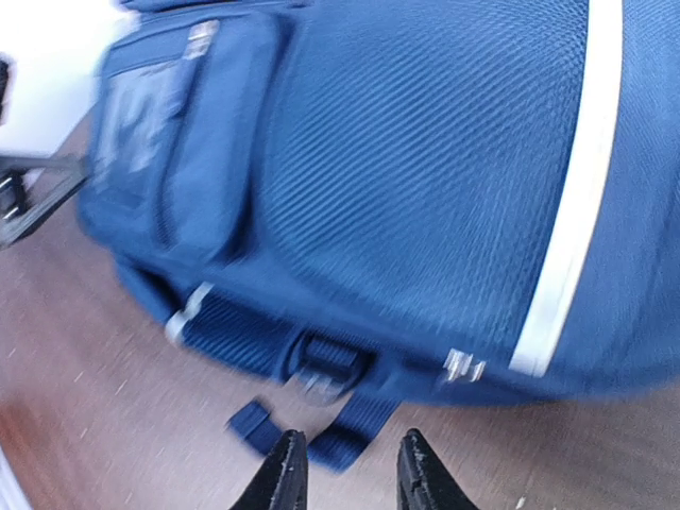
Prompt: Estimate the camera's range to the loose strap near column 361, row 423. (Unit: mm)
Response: Maybe 185 mm.

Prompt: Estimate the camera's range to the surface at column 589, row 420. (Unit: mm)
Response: Maybe 157 mm.

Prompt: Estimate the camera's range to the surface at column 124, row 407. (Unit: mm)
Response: Maybe 218 mm.

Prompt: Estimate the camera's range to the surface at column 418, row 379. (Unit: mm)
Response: Maybe 161 mm.

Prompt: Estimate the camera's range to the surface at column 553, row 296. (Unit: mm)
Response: Maybe 80 mm.

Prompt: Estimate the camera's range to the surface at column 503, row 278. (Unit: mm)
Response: Maybe 88 mm.

